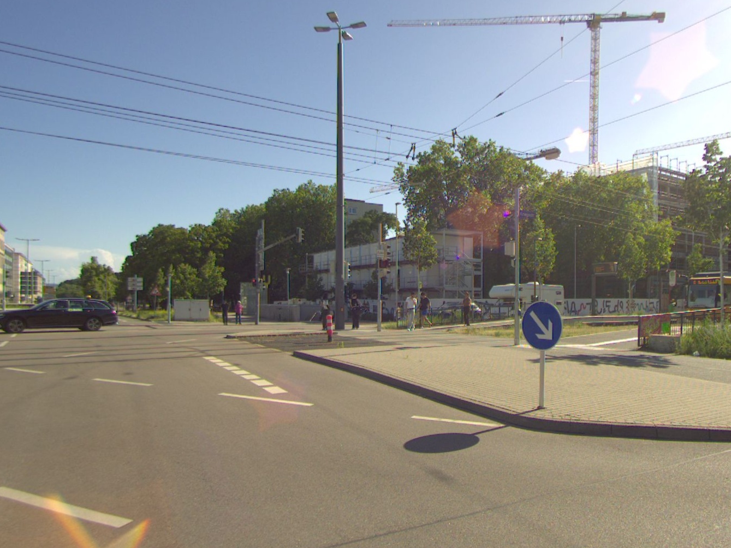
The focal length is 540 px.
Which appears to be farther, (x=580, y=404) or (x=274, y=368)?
(x=274, y=368)

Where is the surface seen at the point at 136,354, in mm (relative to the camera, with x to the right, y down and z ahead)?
(-5121, 1749, 12444)

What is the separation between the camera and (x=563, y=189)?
63.7 meters

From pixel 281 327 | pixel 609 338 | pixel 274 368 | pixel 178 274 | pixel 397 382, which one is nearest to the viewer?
pixel 397 382

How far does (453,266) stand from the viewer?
56.4 m

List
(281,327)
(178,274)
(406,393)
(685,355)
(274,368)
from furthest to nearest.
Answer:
(178,274) → (281,327) → (685,355) → (274,368) → (406,393)

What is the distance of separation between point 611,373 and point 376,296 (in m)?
47.3

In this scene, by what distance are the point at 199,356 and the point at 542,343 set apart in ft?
26.6

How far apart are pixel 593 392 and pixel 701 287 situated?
32.7 m

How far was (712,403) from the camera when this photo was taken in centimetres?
649

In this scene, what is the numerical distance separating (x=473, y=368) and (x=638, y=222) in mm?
62786

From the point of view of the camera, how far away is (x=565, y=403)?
660 centimetres

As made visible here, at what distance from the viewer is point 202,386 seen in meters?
8.25

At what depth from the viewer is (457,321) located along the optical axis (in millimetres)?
27247

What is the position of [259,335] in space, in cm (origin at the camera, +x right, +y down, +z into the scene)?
(-357, 201, 1847)

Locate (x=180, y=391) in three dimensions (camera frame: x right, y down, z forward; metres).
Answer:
(-2.66, 1.64, 7.93)

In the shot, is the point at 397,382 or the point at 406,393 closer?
the point at 406,393

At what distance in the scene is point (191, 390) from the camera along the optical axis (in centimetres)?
773

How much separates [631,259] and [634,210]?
1204 inches

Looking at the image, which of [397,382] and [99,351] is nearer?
[397,382]

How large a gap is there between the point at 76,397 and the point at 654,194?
82.1 m

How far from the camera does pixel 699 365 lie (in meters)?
10.4

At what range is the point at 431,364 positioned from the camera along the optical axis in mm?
9743
